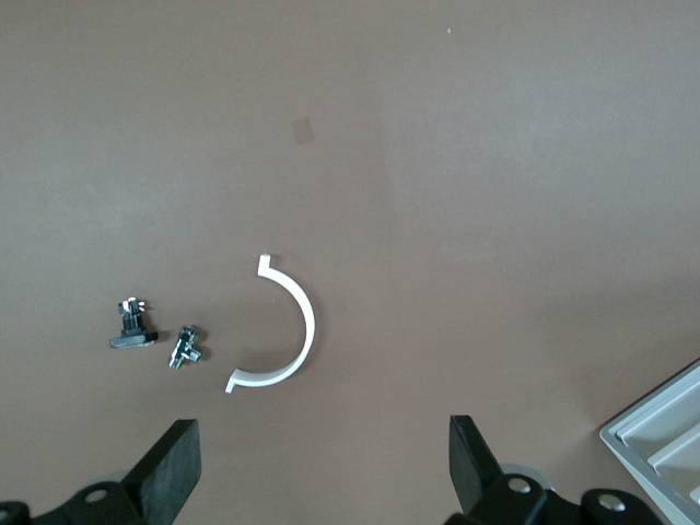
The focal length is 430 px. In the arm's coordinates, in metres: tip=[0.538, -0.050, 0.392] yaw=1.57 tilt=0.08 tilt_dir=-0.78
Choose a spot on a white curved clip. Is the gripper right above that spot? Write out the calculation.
White curved clip: pixel (242, 377)
Going straight down, the gripper lands at: (363, 270)
Error right in the image ≈ -0.167 m
Error up in the image ≈ -0.145 m
Image right, in the arm's axes = (cos(yaw), sin(yaw)) = (cos(1.57), sin(1.57)) = (0.001, 1.000)
Image up, in the arm's axes = (-sin(yaw), cos(yaw)) = (-1.000, 0.001)
Move = error right × image right + error up × image up = -0.167 × (0.001, 1.000) + (-0.145) × (-1.000, 0.001) = (0.145, -0.167) m
Goal = tip + move = (0.538, -0.050) + (0.145, -0.167) = (0.683, -0.217) m
Distance to move = √(0.145² + (-0.167)²) = 0.221 m
Lined up (within 0.02 m)? 0.221 ≥ 0.02, so no
